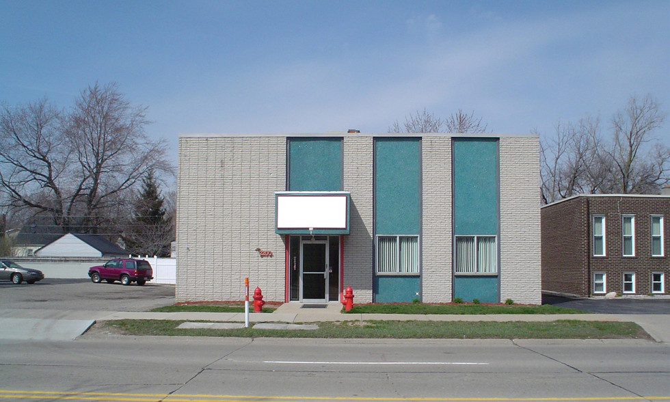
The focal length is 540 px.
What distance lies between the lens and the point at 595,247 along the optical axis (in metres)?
25.0

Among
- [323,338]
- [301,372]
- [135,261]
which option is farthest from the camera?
[135,261]

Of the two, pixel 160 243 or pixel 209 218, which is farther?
pixel 160 243

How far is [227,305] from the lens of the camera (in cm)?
1841

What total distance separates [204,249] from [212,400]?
42.4 ft

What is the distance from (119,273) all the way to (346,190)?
835 inches

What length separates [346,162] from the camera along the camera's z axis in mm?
19812

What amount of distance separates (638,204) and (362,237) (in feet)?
47.4

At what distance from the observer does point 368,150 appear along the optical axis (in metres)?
19.8

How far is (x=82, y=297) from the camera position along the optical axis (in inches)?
907

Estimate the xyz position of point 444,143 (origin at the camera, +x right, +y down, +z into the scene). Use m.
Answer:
(4.05, -2.11, 19.92)

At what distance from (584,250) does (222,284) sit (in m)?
16.3

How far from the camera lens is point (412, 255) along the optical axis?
1969 cm

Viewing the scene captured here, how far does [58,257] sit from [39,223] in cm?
749

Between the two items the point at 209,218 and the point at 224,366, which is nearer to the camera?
the point at 224,366

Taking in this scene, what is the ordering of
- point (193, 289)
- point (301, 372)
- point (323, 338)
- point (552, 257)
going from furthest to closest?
point (552, 257), point (193, 289), point (323, 338), point (301, 372)

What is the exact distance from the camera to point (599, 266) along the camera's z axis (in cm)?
2480

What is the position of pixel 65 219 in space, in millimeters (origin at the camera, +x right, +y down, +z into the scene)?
(-25831, 1740, 51875)

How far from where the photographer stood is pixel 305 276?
19.6 meters

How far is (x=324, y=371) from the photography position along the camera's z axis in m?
9.22

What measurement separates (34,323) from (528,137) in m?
17.3

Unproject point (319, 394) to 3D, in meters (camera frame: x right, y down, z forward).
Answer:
(-0.22, 2.71, 7.57)
